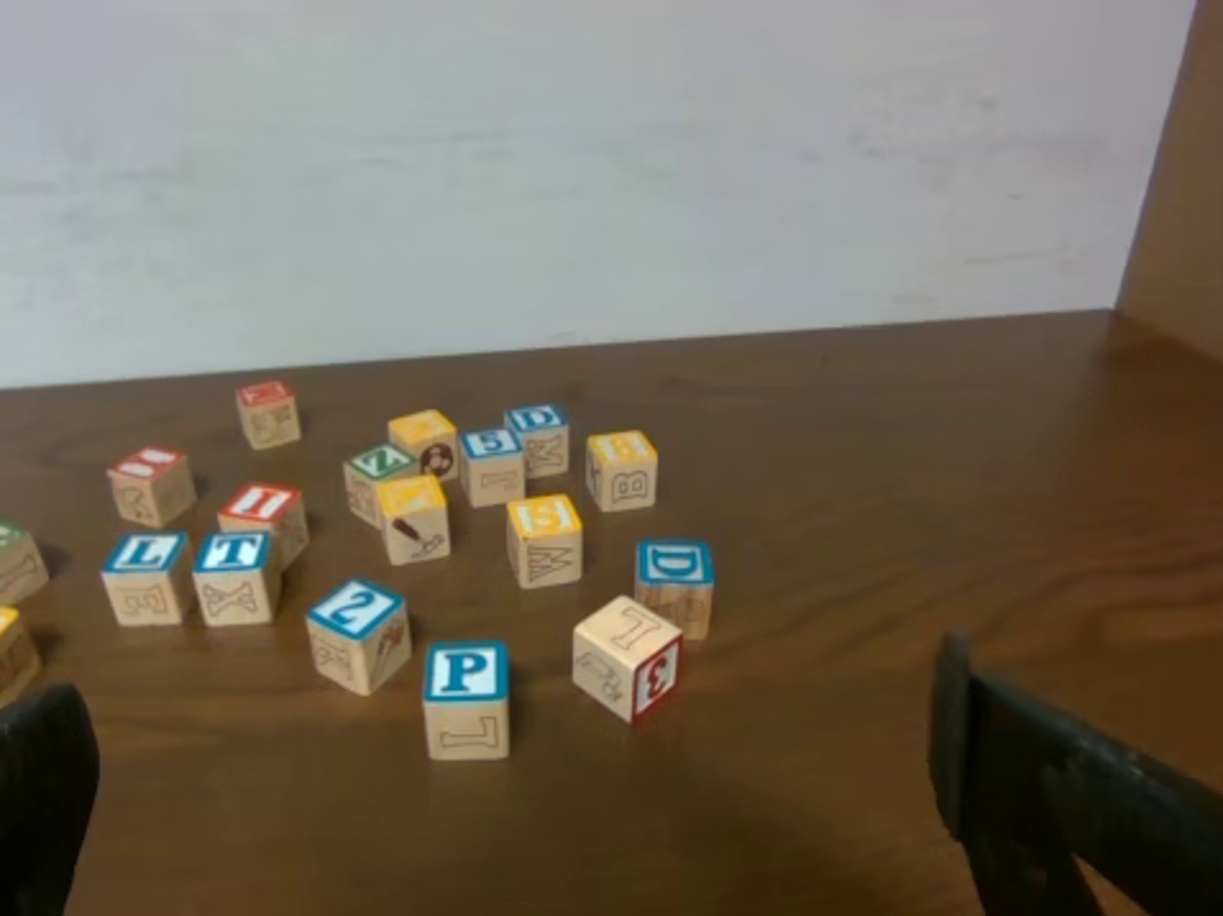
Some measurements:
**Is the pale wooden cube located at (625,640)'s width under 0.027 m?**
no

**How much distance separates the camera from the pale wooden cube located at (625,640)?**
approx. 0.310 m

